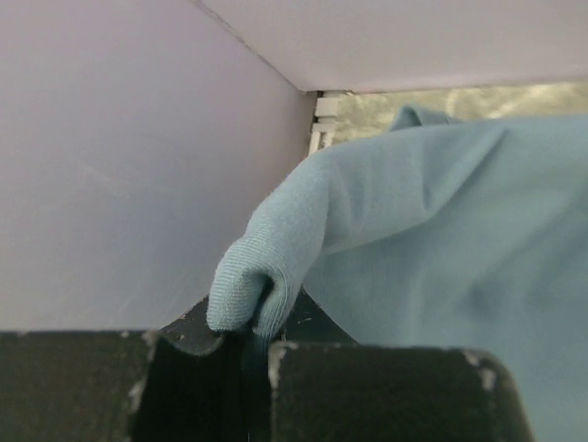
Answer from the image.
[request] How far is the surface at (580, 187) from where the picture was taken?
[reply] The distance from the camera to the surface at (580, 187) is 22.1 cm.
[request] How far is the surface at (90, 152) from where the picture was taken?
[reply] The distance from the camera to the surface at (90, 152) is 25.6 cm.
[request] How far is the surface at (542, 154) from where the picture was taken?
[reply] The distance from the camera to the surface at (542, 154) is 21.8 cm.
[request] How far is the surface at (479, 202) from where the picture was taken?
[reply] The distance from the camera to the surface at (479, 202) is 22.6 cm.
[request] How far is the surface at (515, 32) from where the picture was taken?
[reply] The distance from the camera to the surface at (515, 32) is 27.3 cm.
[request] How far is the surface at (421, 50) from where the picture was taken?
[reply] The distance from the camera to the surface at (421, 50) is 32.0 cm.
